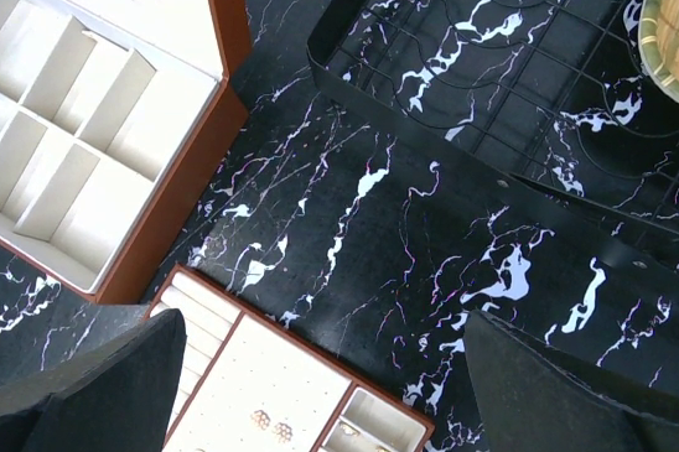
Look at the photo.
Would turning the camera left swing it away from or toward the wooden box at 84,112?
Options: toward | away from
toward
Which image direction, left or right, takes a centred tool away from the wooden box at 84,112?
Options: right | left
right
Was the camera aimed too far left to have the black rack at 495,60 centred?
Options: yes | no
yes
